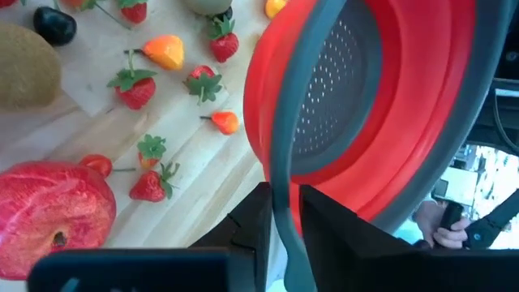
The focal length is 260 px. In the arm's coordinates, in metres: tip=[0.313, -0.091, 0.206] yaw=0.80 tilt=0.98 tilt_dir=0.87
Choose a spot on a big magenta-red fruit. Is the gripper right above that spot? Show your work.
Big magenta-red fruit: pixel (53, 214)
Where the gripper would land: (78, 133)
Gap right in the image ≈ -0.044 m
Gap up in the image ≈ -0.033 m
Image right, in the arm's axes = (cos(yaw), sin(yaw)) = (cos(0.80), sin(0.80)) = (0.697, 0.717)
Image up, in the arm's axes = (-sin(yaw), cos(yaw)) = (-0.717, 0.697)
Move = gap right × image right + gap up × image up = -0.044 × (0.697, 0.717) + (-0.033) × (-0.717, 0.697) = (-0.007, -0.055) m
New position = tip + move = (0.313, -0.091) + (-0.007, -0.055) = (0.306, -0.146) m
Length of the move = √((-0.007)² + (-0.055)²) = 0.055 m
Lined up (within 0.02 m)? 0.055 ≥ 0.02, so no
